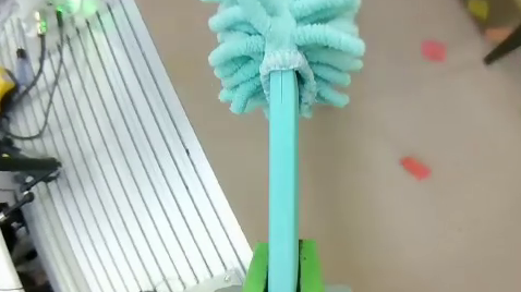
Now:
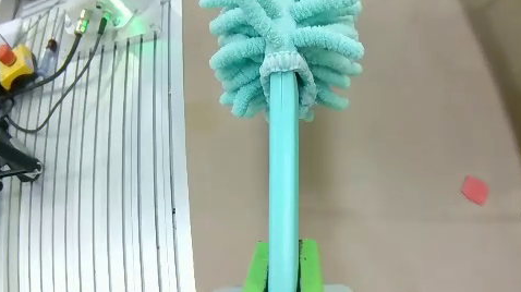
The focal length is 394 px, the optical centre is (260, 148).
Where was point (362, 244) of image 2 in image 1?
[352, 124]
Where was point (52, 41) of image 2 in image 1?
[20, 51]
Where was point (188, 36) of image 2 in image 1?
[142, 0]
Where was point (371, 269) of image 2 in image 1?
[366, 143]
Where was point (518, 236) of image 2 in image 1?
[484, 80]
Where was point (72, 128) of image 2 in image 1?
[70, 117]
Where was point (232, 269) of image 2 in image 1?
[255, 181]
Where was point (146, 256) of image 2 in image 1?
[179, 198]
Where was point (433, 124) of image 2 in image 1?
[380, 4]
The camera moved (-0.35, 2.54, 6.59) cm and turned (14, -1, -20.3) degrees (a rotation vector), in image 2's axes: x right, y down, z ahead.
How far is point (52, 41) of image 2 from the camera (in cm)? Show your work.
In image 1: (20, 51)
Lens distortion: too large to triangulate
Depth by eye ~ 74.9 cm
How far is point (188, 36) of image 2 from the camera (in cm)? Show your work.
In image 1: (142, 0)
Lens distortion: too large to triangulate
Depth by eye ~ 55.0 cm
